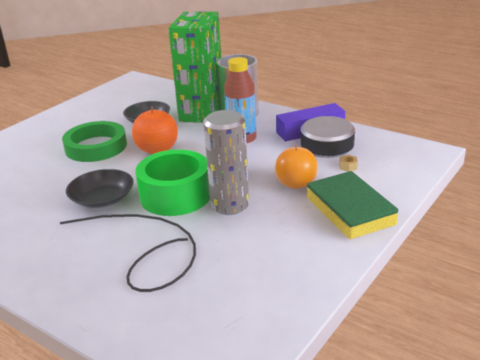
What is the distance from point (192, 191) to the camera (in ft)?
2.67

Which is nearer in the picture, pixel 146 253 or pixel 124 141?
pixel 146 253

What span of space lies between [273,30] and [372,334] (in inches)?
102.91

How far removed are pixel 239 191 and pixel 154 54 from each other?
112.85 inches

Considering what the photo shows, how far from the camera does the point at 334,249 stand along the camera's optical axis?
2.442 feet

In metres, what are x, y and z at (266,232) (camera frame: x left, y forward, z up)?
(-0.034, 0.781, -0.068)

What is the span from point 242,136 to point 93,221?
23.7 cm

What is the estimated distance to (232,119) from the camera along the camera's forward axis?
764 mm

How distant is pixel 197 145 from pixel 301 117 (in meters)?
0.18

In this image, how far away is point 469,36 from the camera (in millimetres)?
3520

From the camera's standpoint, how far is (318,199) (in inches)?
31.93

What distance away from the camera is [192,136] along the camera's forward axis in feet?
3.38

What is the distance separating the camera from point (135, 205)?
0.85 metres

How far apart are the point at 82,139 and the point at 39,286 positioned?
0.38 m

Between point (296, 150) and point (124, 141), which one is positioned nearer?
point (296, 150)

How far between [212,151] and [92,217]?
0.19m

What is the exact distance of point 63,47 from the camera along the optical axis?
12.198 feet

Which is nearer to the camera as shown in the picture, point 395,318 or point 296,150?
point 296,150

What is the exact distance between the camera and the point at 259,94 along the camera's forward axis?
293.5cm

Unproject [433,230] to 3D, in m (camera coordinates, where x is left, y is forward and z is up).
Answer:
(-0.612, 1.927, -0.160)

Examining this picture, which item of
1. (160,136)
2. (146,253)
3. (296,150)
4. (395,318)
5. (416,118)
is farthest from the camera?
(416,118)

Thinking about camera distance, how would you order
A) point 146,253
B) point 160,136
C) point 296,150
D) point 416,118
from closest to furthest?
point 146,253 → point 296,150 → point 160,136 → point 416,118

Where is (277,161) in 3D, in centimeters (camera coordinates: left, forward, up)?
(-5.3, 85.4, 2.6)
